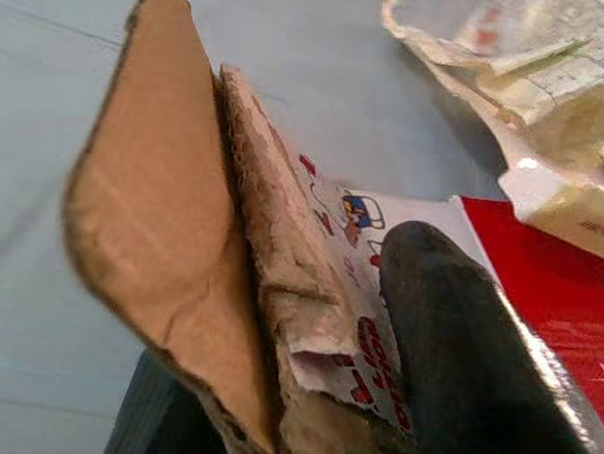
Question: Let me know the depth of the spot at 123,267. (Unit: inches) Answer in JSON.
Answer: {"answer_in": 2.7}

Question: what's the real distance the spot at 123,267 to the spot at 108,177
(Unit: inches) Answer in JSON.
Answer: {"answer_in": 0.5}

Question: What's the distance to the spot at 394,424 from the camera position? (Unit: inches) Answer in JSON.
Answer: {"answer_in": 2.9}

